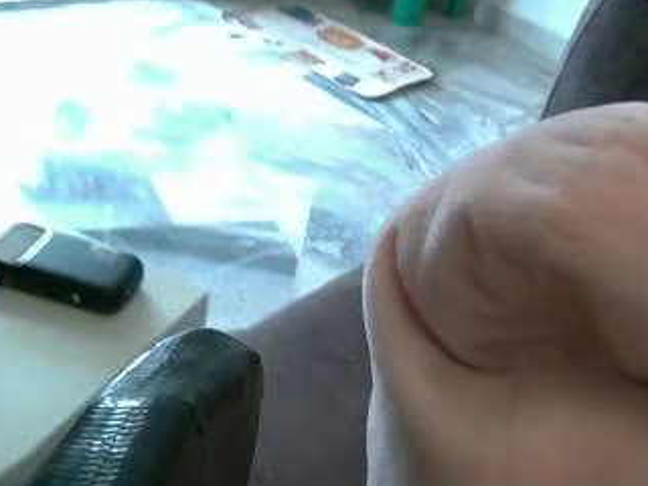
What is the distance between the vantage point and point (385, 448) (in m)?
0.163

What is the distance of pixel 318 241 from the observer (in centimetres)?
145.3

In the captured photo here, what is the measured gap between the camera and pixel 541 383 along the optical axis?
0.461ft

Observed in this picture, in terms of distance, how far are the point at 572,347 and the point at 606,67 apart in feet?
1.508

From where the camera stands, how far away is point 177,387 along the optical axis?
82 millimetres

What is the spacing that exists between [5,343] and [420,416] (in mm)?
637

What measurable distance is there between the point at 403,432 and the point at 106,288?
65.7cm

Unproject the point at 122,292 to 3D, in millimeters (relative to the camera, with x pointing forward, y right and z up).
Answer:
(784, -182, -47)

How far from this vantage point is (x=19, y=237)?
0.816 meters

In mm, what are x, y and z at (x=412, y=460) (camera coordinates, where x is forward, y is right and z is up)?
(153, 17, -41)

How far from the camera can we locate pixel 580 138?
0.141m

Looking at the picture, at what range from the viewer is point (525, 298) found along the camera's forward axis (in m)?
0.140

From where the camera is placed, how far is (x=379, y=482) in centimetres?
16.7

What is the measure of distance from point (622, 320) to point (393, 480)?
0.057 metres

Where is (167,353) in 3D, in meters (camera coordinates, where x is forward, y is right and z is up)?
(0.094, -0.017, -0.012)

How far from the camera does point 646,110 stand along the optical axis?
0.143 meters
